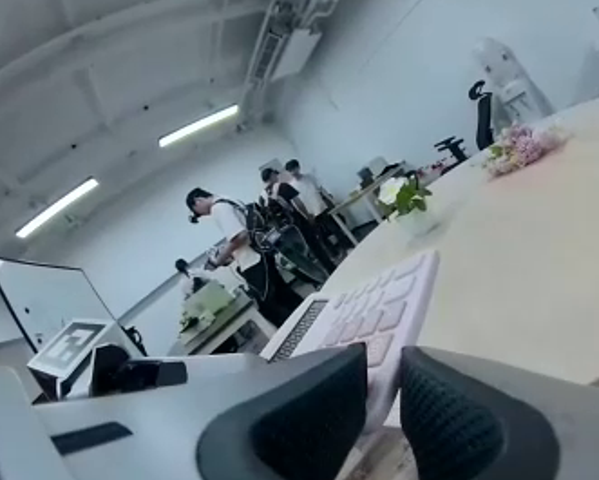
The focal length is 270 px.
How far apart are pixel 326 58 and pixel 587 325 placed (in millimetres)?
4735

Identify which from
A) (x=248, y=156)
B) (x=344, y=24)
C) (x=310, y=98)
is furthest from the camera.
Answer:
(x=248, y=156)

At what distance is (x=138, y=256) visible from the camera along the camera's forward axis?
4.749 meters

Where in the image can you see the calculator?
(359,305)

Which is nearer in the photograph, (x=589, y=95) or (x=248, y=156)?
(x=589, y=95)

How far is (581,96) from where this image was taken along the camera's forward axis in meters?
1.445

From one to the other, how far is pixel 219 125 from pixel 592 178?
5.659 metres

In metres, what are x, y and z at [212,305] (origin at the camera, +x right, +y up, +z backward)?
(-0.677, -0.500, -2.174)

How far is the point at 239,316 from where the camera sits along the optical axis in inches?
67.76

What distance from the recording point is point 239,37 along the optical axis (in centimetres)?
354.4

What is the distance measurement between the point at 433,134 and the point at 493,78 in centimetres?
120.0

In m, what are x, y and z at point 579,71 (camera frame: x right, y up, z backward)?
(2.448, 1.536, -1.337)

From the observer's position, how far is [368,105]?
3725mm

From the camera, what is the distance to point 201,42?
3.279 metres

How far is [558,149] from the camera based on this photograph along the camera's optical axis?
1.348 ft

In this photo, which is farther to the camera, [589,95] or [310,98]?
[310,98]

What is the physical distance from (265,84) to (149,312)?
168.15 inches

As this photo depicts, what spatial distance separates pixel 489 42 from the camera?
1801mm
